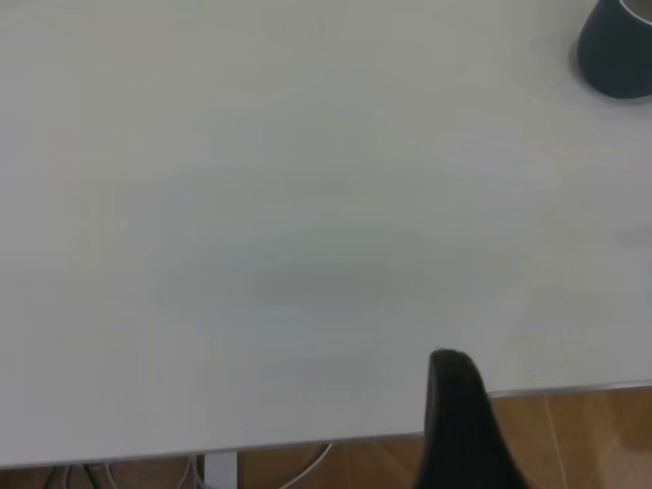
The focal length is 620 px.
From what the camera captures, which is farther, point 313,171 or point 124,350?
point 313,171

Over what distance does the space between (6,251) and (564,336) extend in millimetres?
439

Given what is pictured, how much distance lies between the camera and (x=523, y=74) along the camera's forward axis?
574 mm

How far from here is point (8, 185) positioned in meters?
0.53

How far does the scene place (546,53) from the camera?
58.4 cm

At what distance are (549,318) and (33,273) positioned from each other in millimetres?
401

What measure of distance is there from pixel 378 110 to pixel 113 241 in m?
0.25

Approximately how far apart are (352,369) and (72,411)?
7.97 inches

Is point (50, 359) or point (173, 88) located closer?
point (50, 359)

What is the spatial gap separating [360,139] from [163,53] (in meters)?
0.21

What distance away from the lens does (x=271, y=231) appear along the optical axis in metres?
0.51

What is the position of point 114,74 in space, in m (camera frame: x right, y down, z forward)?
(-0.200, -0.163, 0.578)

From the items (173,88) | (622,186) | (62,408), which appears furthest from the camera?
(173,88)

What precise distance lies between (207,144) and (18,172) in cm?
15.9

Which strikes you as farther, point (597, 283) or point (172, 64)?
point (172, 64)

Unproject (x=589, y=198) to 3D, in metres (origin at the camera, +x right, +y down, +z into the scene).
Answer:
(0.211, -0.044, 0.518)

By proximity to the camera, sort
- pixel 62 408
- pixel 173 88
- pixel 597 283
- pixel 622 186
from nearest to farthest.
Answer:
1. pixel 62 408
2. pixel 597 283
3. pixel 622 186
4. pixel 173 88

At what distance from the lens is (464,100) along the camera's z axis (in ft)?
1.84

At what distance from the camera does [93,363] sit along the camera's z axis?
1.522ft

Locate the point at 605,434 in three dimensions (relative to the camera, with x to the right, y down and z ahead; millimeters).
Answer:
(605, 406, 1400)

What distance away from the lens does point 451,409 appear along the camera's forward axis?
10.0 cm

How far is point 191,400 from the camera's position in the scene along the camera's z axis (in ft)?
1.48

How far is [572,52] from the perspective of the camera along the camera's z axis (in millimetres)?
585
